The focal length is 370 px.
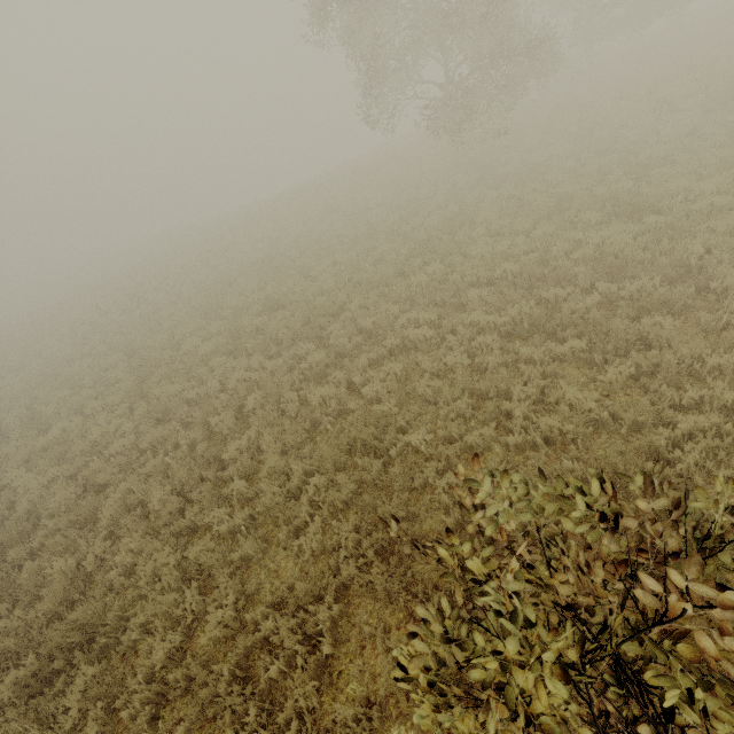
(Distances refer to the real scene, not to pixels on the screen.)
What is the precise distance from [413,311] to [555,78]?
85.5 ft

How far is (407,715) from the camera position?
3.68 meters

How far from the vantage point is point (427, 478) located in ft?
18.1

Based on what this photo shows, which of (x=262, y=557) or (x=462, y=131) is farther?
(x=462, y=131)

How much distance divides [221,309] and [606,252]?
13041mm

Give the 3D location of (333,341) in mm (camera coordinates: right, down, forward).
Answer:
(-885, -675, 9602)

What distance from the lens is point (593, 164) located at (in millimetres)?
12039

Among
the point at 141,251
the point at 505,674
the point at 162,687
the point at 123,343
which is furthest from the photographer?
the point at 141,251

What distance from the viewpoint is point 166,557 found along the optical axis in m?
5.72

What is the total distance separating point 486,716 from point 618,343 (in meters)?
5.81

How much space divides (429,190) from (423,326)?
11.5m

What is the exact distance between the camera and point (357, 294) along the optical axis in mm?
11258

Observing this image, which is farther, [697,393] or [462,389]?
[462,389]

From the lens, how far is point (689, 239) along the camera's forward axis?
7.33 m

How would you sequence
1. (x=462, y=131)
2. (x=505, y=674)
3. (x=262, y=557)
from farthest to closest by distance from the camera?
1. (x=462, y=131)
2. (x=262, y=557)
3. (x=505, y=674)

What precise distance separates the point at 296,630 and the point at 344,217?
17603 millimetres

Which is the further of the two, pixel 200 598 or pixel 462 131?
pixel 462 131

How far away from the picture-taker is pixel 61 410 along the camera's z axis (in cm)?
1248

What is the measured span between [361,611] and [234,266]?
18.3 m

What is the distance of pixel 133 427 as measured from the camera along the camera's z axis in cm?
977

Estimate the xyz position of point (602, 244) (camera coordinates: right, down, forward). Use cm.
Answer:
(570, -295, 888)
